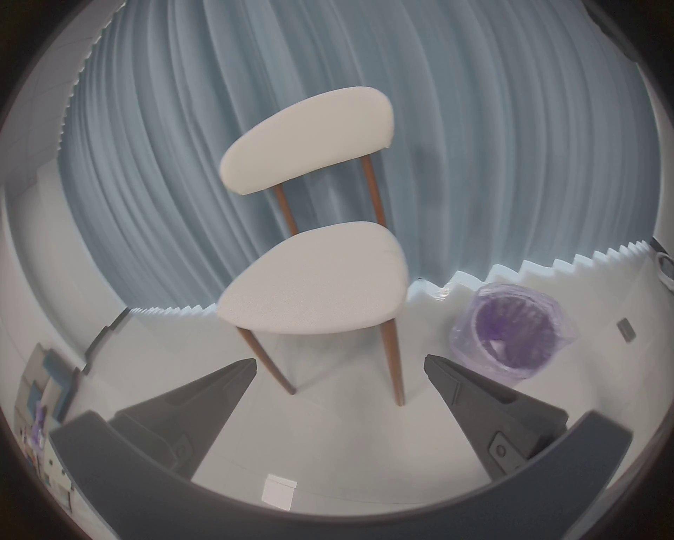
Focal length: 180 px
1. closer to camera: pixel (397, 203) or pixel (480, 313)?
pixel (480, 313)
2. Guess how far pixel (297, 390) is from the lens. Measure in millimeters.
606
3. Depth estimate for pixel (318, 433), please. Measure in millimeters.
450
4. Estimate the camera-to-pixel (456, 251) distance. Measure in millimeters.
660
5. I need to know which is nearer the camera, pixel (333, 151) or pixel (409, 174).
pixel (333, 151)
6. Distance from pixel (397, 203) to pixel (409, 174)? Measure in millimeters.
110
